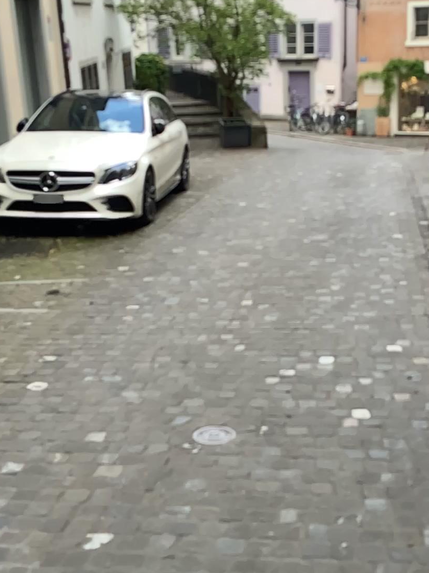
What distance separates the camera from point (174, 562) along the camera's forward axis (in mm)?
2700

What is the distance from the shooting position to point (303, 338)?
4.85m

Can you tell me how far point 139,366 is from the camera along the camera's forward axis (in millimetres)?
4538

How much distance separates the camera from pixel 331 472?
3.24 m

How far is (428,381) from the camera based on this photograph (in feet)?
13.4

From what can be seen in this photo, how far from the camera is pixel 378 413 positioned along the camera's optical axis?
3760mm

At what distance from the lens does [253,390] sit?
13.5 feet

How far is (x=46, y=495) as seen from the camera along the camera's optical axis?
10.4 feet

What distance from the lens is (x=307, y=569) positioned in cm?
262

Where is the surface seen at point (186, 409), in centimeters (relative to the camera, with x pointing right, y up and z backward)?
(-13, -58, -391)
